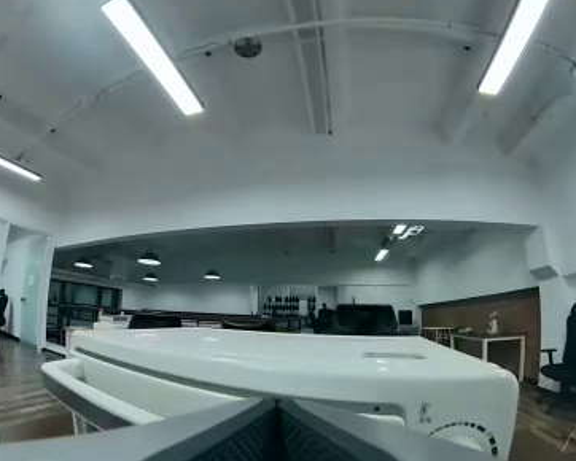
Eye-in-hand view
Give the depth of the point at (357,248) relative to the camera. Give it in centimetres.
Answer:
439.6 cm.
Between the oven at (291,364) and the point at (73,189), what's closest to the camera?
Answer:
The oven at (291,364).
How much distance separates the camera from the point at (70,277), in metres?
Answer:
4.178 m.
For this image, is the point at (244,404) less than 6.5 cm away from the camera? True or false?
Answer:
False.
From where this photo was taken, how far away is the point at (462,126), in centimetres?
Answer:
235.1 cm.
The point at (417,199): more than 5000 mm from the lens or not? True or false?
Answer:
False.
